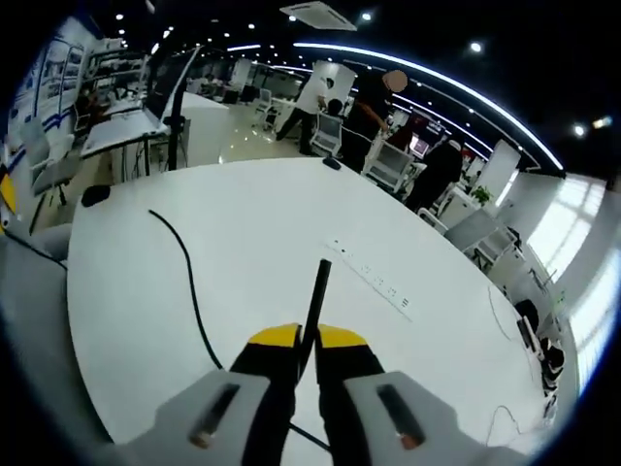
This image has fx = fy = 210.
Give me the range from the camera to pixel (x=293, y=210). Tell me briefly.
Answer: From the viewpoint of this photo, pixel (x=293, y=210) is 55.9 centimetres away.
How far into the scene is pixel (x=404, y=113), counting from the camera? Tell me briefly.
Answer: In this image, the depth of pixel (x=404, y=113) is roughly 463.5 centimetres.
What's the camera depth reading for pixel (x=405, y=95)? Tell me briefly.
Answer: Pixel (x=405, y=95) lies at roughly 437.3 centimetres from the camera.
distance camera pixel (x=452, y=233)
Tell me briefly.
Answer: In this image, the depth of pixel (x=452, y=233) is roughly 115.0 centimetres.
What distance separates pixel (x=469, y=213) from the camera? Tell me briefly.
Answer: The range from the camera to pixel (x=469, y=213) is 216.5 centimetres.
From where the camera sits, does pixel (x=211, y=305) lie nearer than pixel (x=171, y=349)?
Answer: nope
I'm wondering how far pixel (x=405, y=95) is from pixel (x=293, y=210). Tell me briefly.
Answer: In the real scene, pixel (x=293, y=210) and pixel (x=405, y=95) are separated by 609.5 centimetres, point to point.
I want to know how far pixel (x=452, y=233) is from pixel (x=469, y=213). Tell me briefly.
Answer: The distance of pixel (x=452, y=233) from pixel (x=469, y=213) is about 159.4 centimetres.
